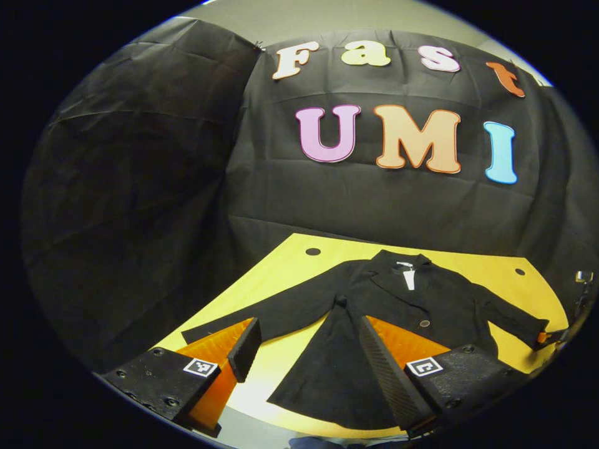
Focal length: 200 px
**Question:** Give the depth of the spot at pixel (312, 261) relative to the camera. [m] Answer in JSON.
**Answer:** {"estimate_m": 0.582}

**Question:** What depth would a depth sensor at the camera report for the spot at pixel (306, 174)? [m] Answer in JSON.
**Answer:** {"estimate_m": 0.856}

**Question:** depth of the spot at pixel (173, 157)
[m] Answer in JSON.
**Answer:** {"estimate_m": 0.595}

**Question:** From where this photo was taken, how far away is the spot at pixel (455, 297)? [m] Answer in JSON.
**Answer:** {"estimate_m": 0.353}

